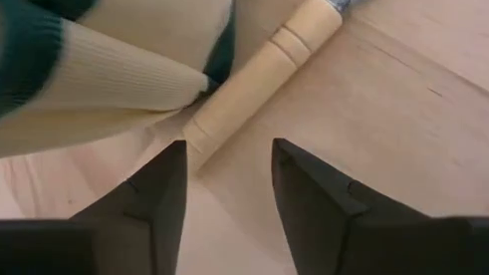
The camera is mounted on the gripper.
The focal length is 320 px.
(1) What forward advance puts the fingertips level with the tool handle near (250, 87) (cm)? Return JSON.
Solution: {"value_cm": 2.0}
